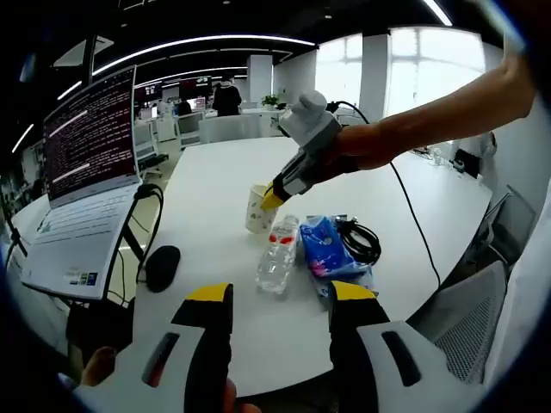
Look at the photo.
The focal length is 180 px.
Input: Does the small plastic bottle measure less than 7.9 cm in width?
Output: Yes
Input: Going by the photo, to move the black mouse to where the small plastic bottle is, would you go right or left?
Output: Right
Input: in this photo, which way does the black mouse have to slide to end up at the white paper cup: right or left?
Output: Right
